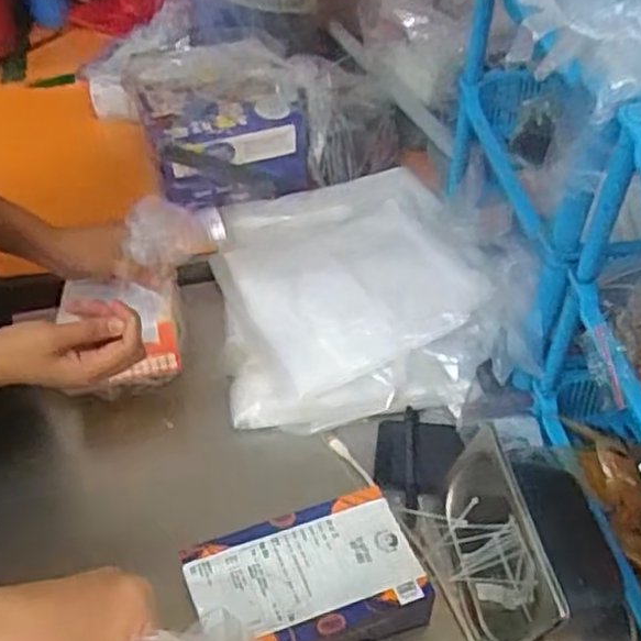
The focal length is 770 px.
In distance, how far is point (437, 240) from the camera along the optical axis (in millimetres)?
812

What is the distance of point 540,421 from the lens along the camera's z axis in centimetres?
72.1

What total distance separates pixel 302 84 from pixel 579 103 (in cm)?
47.3

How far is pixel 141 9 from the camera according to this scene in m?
1.343

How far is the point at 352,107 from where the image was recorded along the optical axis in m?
1.014

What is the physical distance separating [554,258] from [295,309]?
9.87 inches

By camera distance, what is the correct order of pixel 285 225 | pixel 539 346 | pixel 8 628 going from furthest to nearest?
pixel 285 225 → pixel 539 346 → pixel 8 628

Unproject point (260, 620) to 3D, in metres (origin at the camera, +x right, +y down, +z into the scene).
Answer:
(-0.046, 0.226, 0.550)

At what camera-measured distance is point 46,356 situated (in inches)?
22.35

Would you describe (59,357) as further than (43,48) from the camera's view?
No

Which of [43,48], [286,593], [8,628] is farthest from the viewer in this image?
[43,48]

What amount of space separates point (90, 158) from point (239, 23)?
29.0cm

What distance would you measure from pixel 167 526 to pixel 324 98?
554 mm

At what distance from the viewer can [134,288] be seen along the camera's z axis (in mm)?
741

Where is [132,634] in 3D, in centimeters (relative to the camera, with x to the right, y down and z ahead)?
(-9.3, 15.5, 36.1)

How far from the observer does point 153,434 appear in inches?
30.78

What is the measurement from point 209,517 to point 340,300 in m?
0.255

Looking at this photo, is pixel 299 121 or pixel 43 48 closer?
pixel 299 121

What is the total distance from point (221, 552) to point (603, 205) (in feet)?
1.289

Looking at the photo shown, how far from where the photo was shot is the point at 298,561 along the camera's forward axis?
584 millimetres

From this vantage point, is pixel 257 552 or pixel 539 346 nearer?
pixel 257 552

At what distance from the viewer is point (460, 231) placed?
0.810 meters

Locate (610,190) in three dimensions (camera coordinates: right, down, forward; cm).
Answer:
(21.2, -9.1, 58.1)
